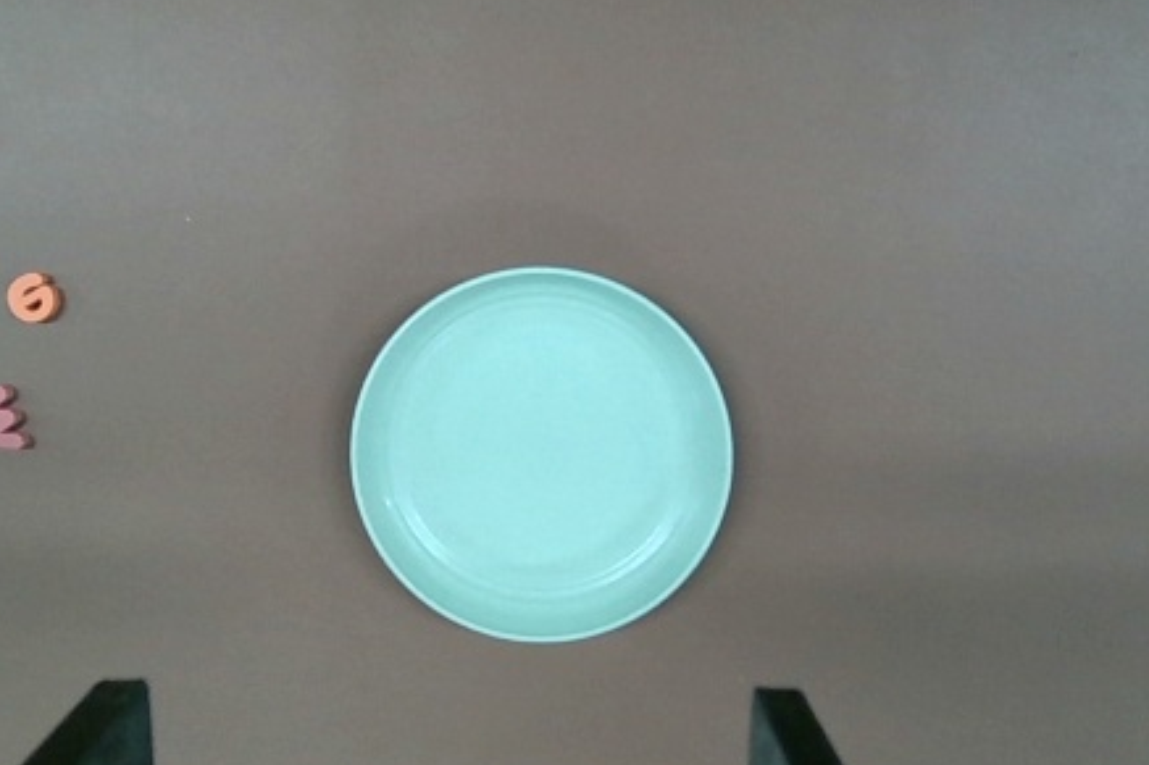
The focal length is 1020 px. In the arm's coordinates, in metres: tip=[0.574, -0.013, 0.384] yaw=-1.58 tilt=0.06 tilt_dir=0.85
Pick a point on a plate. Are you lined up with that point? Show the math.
Plate: pixel (540, 427)
Where the gripper would land: (531, 397)
Offset right in the picture ≈ 0.004 m
Offset up in the picture ≈ -0.017 m
Picture right, in the arm's axes = (cos(yaw), sin(yaw)) = (cos(-1.58), sin(-1.58)) = (-0.009, -1.000)
Picture up, in the arm's axes = (-sin(yaw), cos(yaw)) = (1.000, -0.009)
Move = offset right * picture right + offset up * picture up = 0.004 * (-0.009, -1.000) + (-0.017) * (1.000, -0.009) = (-0.017, -0.004) m
Target = tip + move = (0.574, -0.013) + (-0.017, -0.004) = (0.557, -0.017) m
Distance to move = sqrt((-0.017)^2 + (-0.004)^2) = 0.017 m
Lined up (within 0.02 m)? 0.017 < 0.02, so yes
